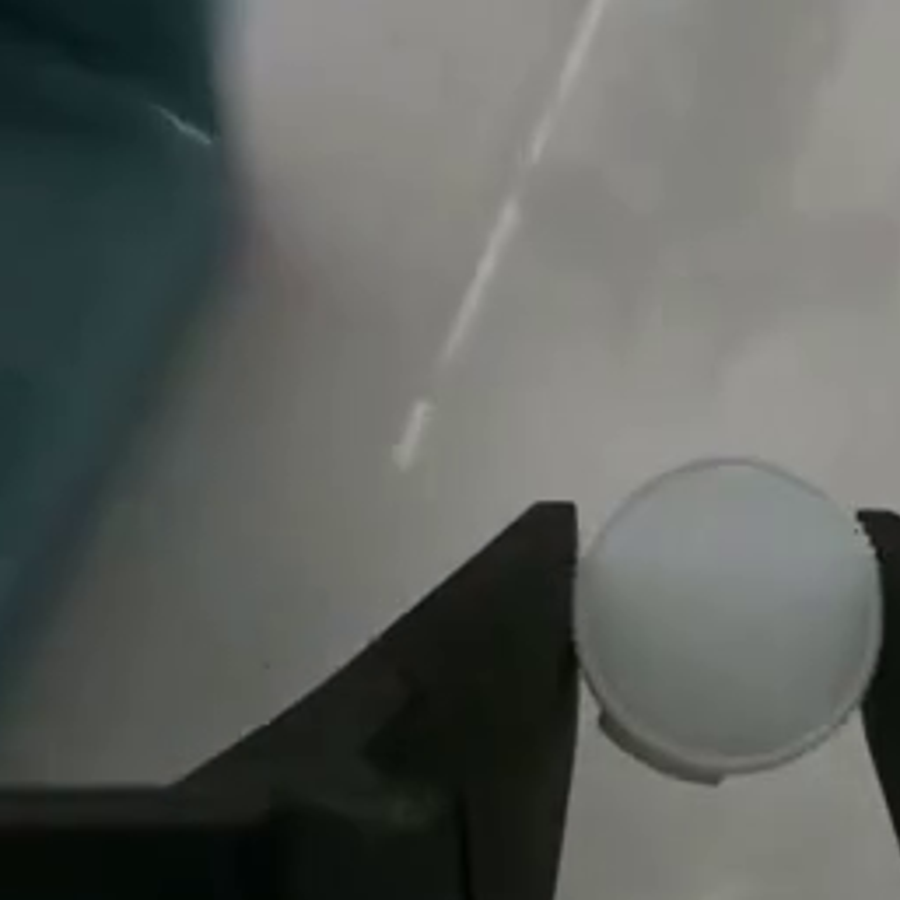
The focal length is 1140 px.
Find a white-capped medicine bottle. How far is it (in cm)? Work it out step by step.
Location: (726, 614)
Endpoints: (691, 464), (767, 769)
Apparent size = sqrt((767 - 691)^2 + (769 - 464)^2) = 314 px
Physical size: about 2.5 cm
Depth = focal length * physical size / apparent size = 1140 * 2.5 / 314 = 9.1 cm
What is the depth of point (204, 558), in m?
0.24
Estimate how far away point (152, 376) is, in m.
0.24
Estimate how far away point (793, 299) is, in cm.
26.8
